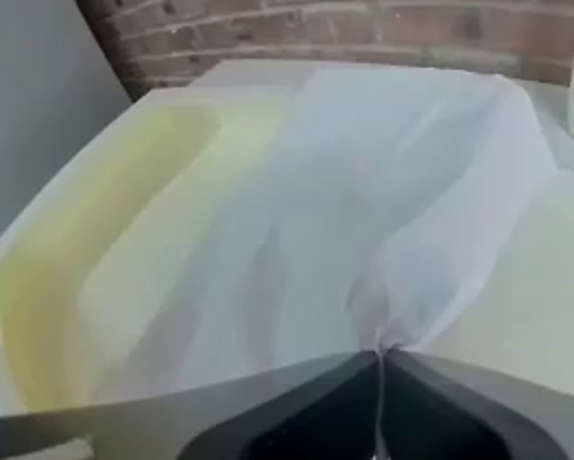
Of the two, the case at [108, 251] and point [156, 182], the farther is point [156, 182].
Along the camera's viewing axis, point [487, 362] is fifteen centimetres out.
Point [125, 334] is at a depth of twenty-five centimetres.
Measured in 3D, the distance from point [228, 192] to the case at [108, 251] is thirteen centimetres.
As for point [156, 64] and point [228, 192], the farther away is point [156, 64].
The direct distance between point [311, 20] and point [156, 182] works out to twenty-nine centimetres.
